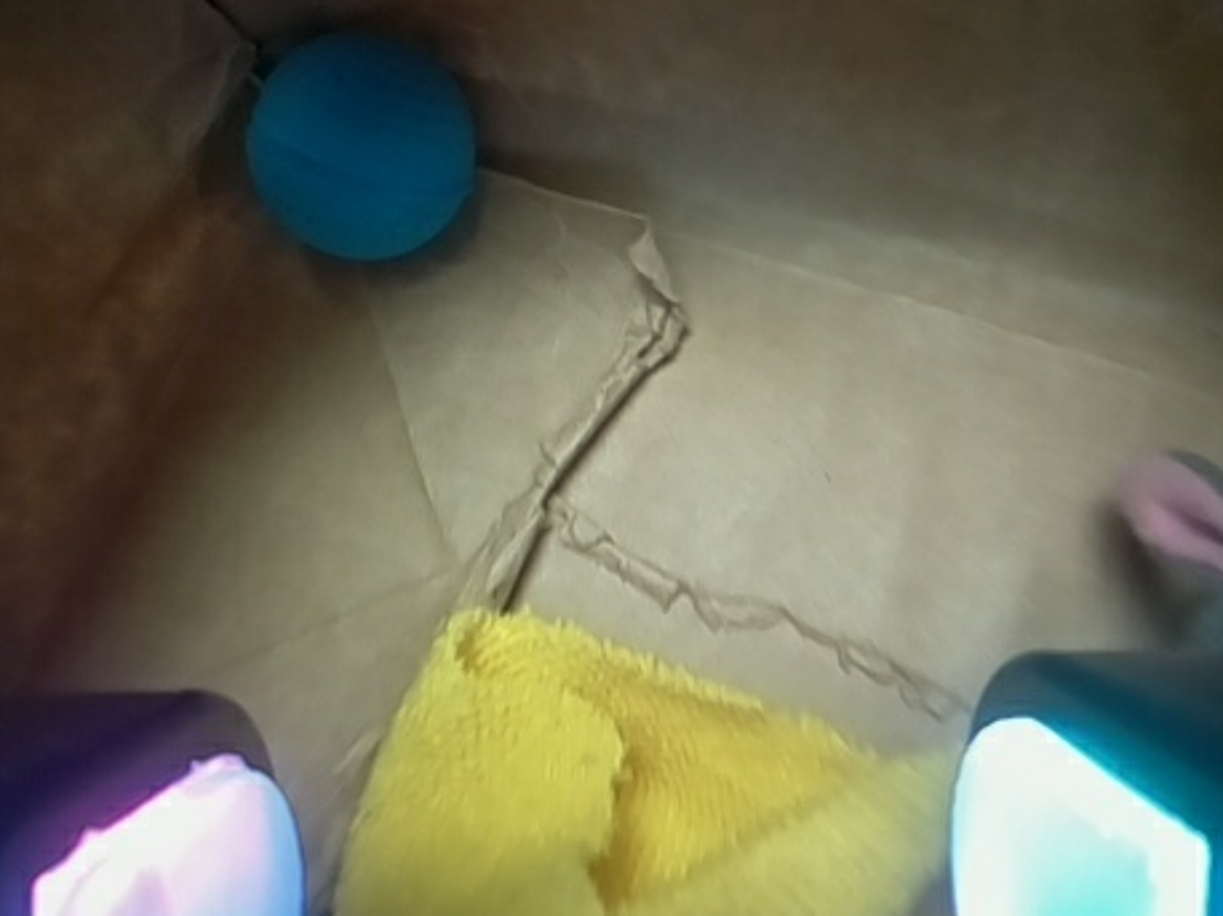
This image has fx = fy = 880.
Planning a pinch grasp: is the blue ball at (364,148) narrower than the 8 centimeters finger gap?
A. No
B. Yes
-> B
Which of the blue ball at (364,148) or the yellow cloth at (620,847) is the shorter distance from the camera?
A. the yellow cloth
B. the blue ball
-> A
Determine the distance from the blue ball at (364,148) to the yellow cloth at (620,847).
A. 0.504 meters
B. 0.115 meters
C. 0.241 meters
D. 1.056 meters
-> B
